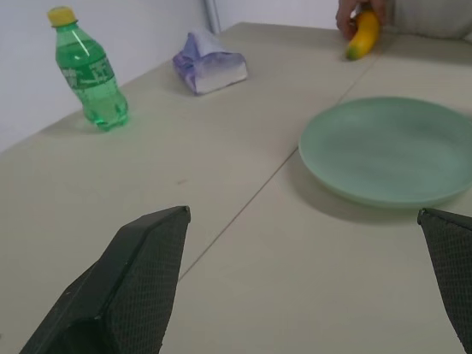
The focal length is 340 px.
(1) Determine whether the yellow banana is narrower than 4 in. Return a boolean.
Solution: true
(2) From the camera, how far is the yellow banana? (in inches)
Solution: approximately 23.9 in
